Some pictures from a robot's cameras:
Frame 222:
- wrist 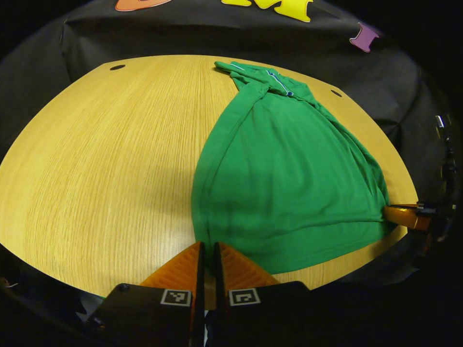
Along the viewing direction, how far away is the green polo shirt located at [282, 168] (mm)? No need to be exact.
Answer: 190 millimetres
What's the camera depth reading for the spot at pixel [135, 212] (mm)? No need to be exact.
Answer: 124 millimetres
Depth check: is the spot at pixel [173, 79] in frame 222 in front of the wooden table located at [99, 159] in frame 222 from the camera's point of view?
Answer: no
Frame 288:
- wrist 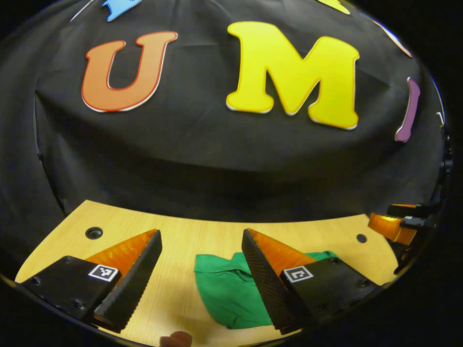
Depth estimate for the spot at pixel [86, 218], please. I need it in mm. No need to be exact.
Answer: 288 millimetres
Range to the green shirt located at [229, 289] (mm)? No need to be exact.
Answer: 213 millimetres
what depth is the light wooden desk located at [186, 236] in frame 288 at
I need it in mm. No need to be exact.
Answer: 338 millimetres
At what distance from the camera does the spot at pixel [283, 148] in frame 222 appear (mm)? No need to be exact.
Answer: 209 millimetres
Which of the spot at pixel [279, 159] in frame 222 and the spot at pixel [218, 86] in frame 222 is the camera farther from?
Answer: the spot at pixel [218, 86] in frame 222
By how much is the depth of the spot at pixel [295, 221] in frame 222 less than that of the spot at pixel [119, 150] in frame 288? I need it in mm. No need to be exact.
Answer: 114 millimetres
